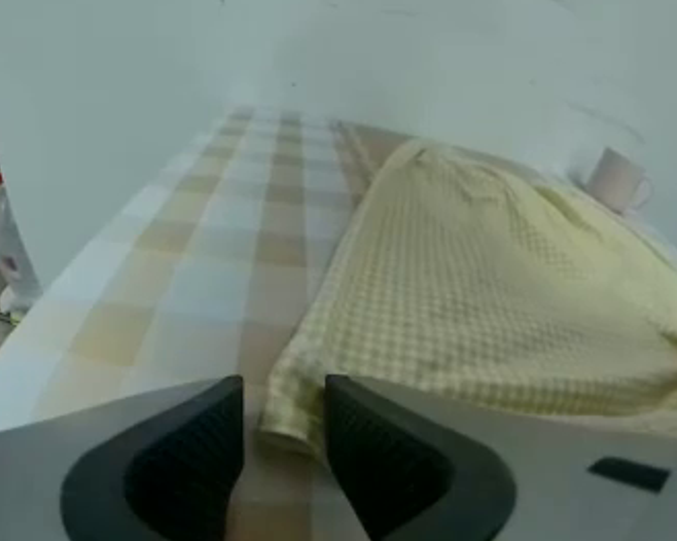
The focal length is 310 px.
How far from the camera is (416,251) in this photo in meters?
0.216

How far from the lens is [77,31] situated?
30.0cm

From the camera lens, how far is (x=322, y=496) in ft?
0.305

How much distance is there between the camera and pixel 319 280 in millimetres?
172

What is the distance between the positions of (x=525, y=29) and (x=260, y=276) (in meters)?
0.553

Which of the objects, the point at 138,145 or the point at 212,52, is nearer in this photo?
the point at 212,52

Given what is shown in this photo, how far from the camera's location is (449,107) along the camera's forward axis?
45.6 cm

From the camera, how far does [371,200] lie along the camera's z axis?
259 mm

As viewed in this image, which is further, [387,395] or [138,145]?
[138,145]

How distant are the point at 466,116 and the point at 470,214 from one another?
28.4 cm

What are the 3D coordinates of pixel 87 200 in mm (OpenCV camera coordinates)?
(-512, -135, 497)

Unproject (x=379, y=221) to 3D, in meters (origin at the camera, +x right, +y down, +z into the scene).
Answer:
(0.032, -0.037, 0.237)

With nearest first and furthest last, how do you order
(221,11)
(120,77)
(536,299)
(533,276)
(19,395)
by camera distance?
1. (19,395)
2. (536,299)
3. (533,276)
4. (221,11)
5. (120,77)

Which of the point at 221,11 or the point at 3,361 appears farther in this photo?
the point at 221,11

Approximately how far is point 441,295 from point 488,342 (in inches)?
1.50

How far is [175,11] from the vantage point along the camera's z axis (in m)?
0.319

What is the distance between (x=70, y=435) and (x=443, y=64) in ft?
1.813

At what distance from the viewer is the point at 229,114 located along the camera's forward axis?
0.382m

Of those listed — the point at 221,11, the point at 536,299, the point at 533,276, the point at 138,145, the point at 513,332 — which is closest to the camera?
the point at 513,332

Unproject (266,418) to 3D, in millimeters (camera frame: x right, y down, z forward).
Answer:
(-25, 55, 108)

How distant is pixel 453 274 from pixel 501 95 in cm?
41.9

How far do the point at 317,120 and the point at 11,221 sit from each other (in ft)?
2.958

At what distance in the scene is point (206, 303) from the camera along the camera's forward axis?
13.9 centimetres
